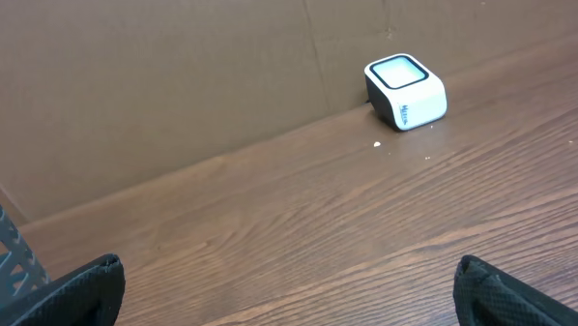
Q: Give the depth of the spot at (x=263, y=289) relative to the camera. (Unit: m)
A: About 0.313 metres.
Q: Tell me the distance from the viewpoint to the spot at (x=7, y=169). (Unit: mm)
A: About 604 millimetres.
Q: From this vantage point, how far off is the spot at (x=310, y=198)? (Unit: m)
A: About 0.422 metres.
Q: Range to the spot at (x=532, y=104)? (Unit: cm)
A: About 46.3 centimetres.
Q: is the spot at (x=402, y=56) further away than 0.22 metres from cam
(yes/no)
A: Yes.
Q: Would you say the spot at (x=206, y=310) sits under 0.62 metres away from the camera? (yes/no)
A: Yes.
